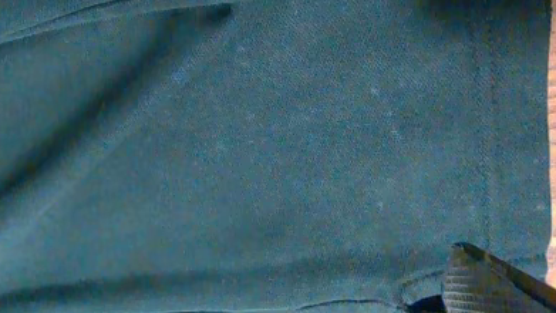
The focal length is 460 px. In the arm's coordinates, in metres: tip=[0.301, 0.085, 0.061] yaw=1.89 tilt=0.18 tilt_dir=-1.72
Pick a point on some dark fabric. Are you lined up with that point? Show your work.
Dark fabric: pixel (162, 76)
Spot straight below the gripper: (247, 142)
Error right in the picture ≈ -0.029 m
Error up in the picture ≈ 0.022 m
Picture right, in the arm's axes = (cos(yaw), sin(yaw)) = (cos(1.89), sin(1.89)) = (-0.314, 0.949)
Picture up, in the arm's axes = (-sin(yaw), cos(yaw)) = (-0.949, -0.314)
Move = error right × picture right + error up × picture up = -0.029 × (-0.314, 0.949) + 0.022 × (-0.949, -0.314) = (-0.012, -0.034) m
New position = tip + move = (0.301, 0.085) + (-0.012, -0.034) = (0.289, 0.051) m
Length of the move = √((-0.012)² + (-0.034)²) = 0.036 m
Lined up (within 0.02 m)? 0.036 ≥ 0.02, so no
